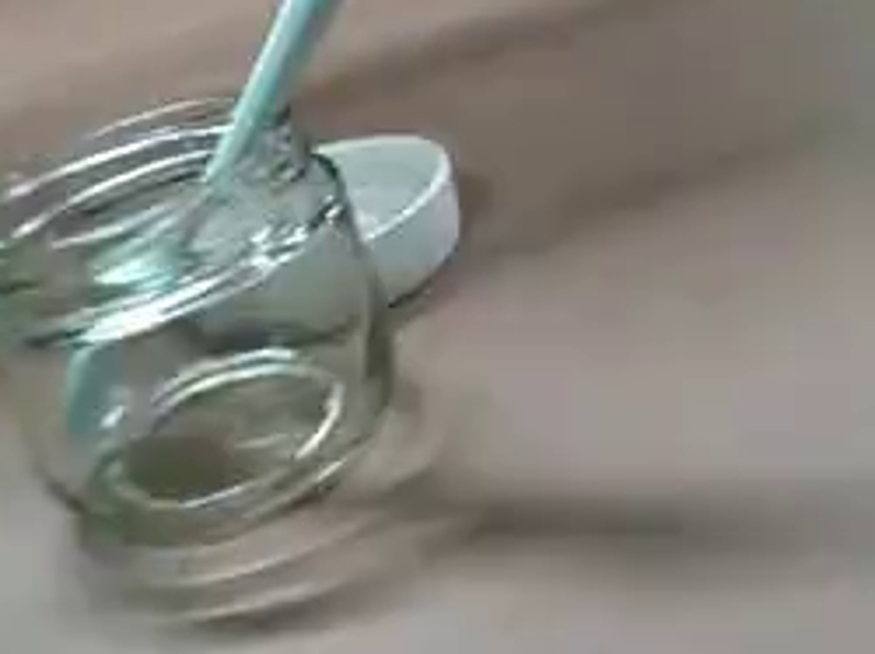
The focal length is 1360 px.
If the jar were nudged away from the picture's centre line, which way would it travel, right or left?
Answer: left
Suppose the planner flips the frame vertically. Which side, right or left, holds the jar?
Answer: left
